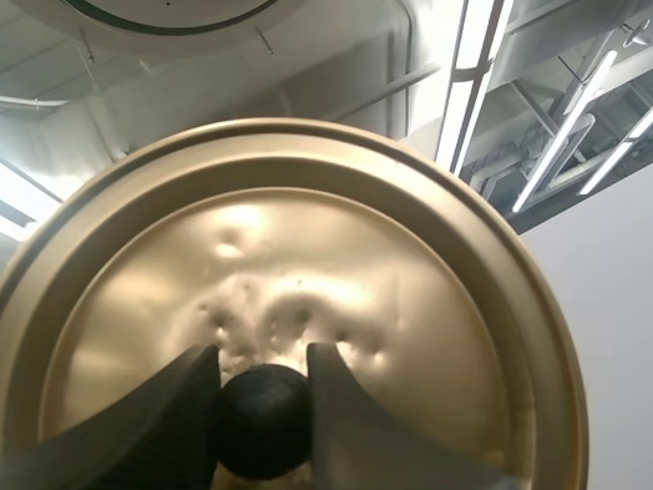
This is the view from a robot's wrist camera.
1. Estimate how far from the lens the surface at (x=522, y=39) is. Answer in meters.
Somewhere near 2.594 m.
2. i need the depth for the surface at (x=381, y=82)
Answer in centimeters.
About 236.1 cm from the camera.
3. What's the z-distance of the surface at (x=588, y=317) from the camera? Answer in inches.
Looks like 19.4 in.
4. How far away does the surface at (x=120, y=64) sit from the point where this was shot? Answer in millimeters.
The camera is 2113 mm from the surface at (x=120, y=64).
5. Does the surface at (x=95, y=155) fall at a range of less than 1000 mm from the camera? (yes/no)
no
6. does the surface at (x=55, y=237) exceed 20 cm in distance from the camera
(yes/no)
no
